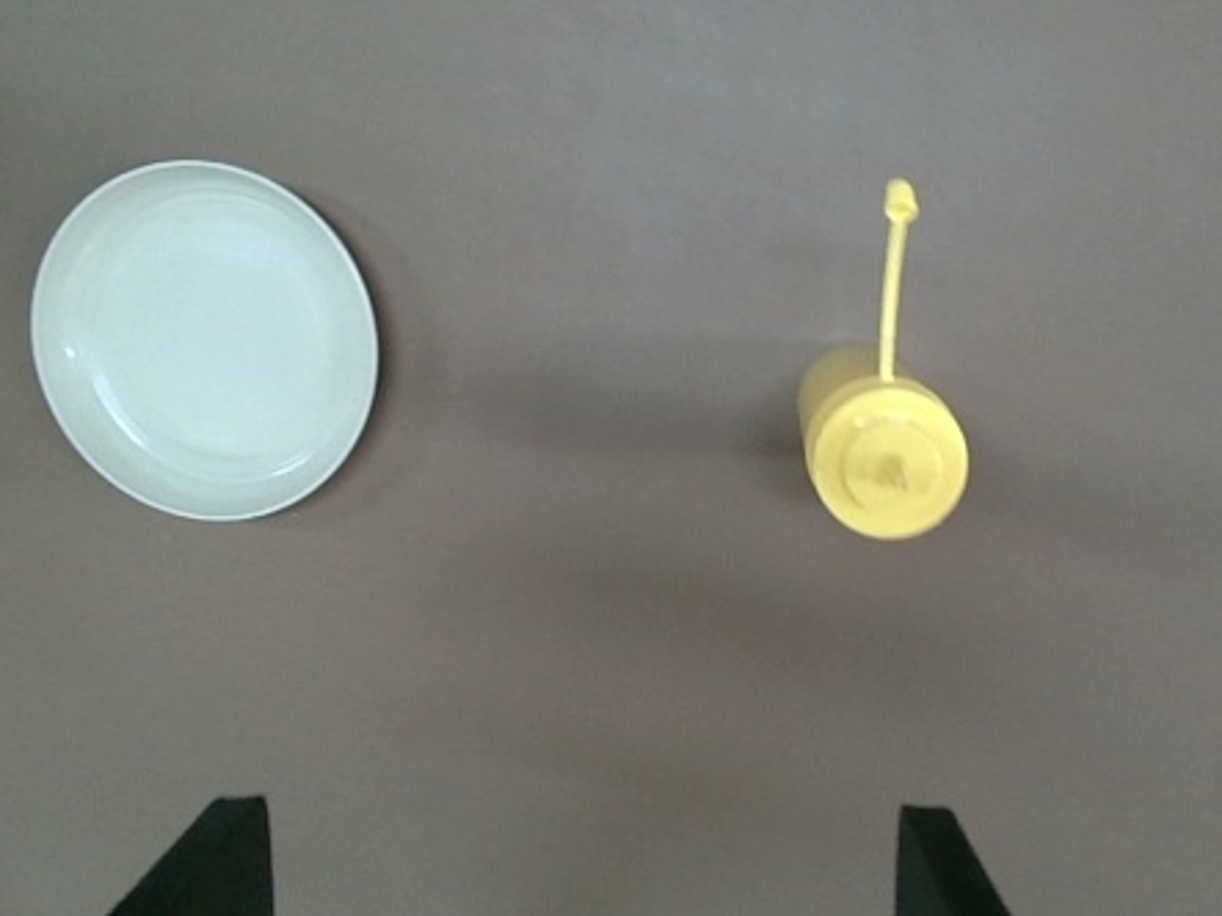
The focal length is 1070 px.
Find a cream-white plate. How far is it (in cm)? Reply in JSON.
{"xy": [205, 343], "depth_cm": 60.5}
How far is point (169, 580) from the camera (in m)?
0.641
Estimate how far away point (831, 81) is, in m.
0.555
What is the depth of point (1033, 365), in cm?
57.3
